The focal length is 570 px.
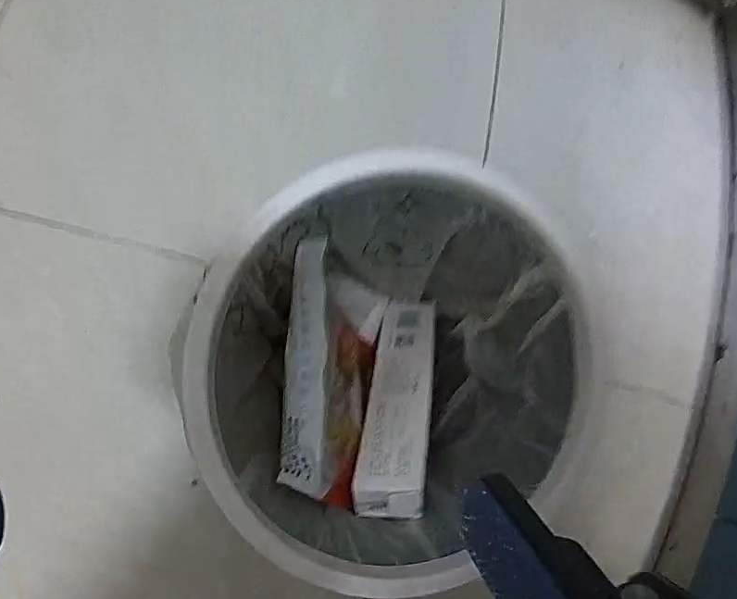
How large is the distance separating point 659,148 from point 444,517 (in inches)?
21.83

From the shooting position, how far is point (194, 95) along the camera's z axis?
21.39 inches

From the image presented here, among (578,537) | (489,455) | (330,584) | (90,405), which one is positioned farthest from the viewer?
(578,537)

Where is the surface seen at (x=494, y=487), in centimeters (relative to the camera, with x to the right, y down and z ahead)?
(2.7, 3.7, 10.8)

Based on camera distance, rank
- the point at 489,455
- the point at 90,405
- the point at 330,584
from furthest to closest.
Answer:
the point at 90,405, the point at 489,455, the point at 330,584

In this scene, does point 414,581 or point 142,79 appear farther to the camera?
point 142,79

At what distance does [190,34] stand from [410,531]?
1.728 ft

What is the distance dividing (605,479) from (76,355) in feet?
1.975

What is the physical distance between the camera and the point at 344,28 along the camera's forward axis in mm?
580

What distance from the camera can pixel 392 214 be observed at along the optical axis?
339 millimetres

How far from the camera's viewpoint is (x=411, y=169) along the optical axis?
0.306m

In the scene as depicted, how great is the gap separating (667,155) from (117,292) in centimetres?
68.0

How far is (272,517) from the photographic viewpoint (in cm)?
29.7

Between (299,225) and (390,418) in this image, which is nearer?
(299,225)

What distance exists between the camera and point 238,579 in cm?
52.1

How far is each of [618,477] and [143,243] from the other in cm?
59.5

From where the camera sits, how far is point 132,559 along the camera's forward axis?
1.640 feet

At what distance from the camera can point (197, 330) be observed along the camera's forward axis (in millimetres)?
282

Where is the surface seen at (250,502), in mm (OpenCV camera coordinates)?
(-60, 109, 287)

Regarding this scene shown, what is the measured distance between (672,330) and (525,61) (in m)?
0.362

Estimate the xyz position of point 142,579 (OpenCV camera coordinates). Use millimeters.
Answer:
(-220, 292, 500)

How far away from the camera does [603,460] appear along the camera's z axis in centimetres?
60.7

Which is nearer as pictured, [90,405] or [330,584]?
[330,584]
